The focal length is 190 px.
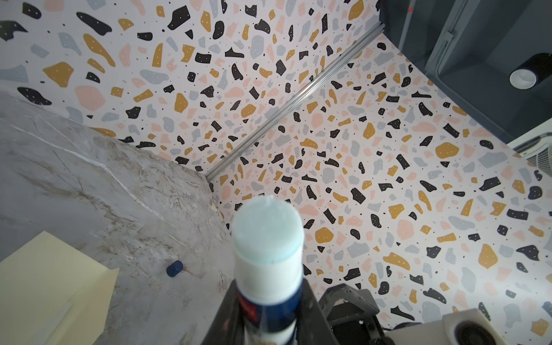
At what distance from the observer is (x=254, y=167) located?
0.867m

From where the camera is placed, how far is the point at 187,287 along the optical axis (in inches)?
17.99

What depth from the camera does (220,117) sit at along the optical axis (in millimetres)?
716

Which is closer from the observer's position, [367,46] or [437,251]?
[437,251]

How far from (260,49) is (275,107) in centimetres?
25.1

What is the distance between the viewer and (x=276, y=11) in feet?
1.791

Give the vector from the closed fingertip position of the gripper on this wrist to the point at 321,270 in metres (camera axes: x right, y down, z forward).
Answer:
(0.176, 0.245, 0.599)

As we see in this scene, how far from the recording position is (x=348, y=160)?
2.439ft

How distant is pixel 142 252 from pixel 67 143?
273mm

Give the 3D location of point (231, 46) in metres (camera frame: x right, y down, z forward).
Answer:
(-0.118, -0.361, 0.549)

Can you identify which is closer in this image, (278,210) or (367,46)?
(278,210)

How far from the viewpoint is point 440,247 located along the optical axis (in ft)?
1.981

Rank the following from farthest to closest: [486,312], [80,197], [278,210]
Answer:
[486,312]
[80,197]
[278,210]

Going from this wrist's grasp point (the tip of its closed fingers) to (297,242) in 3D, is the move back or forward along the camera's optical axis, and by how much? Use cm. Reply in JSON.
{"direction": "back", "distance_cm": 3.6}

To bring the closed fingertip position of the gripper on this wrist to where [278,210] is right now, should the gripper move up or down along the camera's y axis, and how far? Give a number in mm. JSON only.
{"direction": "up", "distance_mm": 42}

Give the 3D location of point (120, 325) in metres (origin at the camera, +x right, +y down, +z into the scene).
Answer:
(-0.244, 0.214, 0.308)

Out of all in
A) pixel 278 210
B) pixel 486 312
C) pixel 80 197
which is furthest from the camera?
pixel 486 312

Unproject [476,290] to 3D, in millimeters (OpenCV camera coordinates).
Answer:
(588, 290, 554)

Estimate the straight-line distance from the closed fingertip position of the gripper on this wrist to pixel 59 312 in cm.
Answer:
35.2

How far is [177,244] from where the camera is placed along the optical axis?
0.509m

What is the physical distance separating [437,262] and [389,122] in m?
0.466

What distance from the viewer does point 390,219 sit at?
2.174ft

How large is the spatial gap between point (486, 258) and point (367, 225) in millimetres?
320

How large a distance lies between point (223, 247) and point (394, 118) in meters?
0.762

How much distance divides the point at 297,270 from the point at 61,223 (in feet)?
1.470

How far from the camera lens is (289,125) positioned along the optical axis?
84.7 cm

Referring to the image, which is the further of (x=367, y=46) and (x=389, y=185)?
(x=367, y=46)
